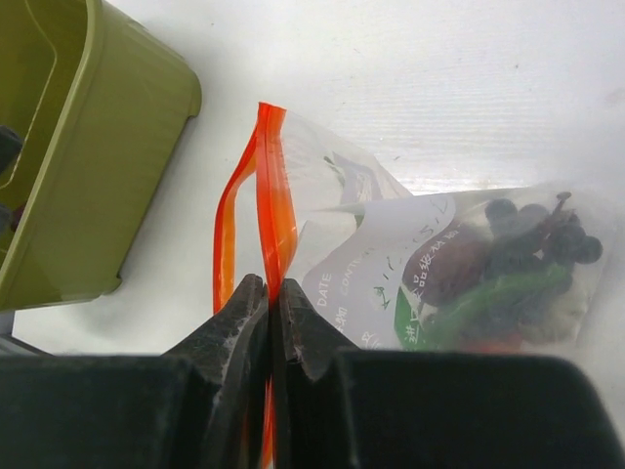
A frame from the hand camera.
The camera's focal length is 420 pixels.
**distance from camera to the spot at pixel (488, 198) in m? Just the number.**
0.333

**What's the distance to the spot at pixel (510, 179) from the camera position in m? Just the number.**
0.343

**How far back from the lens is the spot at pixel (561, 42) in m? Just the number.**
0.336

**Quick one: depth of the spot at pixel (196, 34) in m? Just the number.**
0.518

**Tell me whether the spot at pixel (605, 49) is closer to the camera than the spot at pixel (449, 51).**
Yes.

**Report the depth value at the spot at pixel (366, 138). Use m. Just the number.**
0.402

